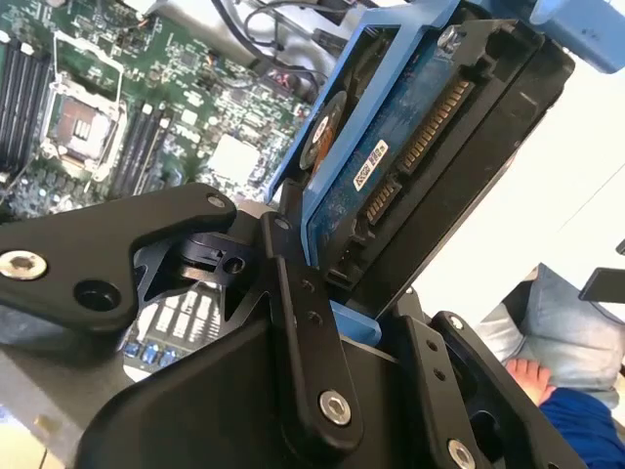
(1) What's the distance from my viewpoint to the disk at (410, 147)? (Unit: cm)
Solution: around 9.8 cm
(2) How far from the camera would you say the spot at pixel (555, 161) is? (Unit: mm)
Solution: around 481 mm
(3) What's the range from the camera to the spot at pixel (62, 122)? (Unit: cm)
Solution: around 41.6 cm
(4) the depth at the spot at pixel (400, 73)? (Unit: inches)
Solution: around 4.6 in
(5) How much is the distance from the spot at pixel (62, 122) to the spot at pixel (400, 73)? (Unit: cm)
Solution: around 42.9 cm
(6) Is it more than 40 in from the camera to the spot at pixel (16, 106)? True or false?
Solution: false
